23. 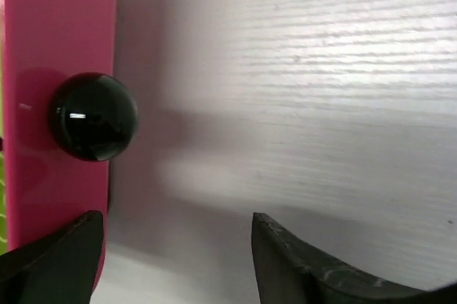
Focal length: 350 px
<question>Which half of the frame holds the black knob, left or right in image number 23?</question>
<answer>left</answer>
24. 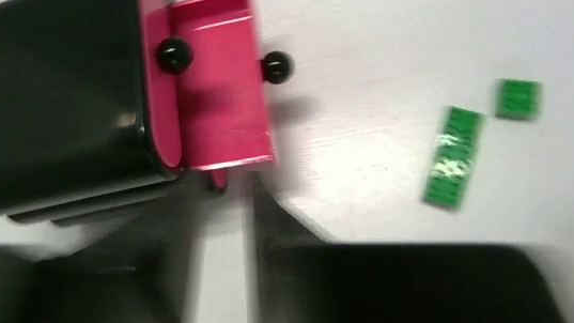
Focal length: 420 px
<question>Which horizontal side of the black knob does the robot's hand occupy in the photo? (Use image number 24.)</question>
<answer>right</answer>
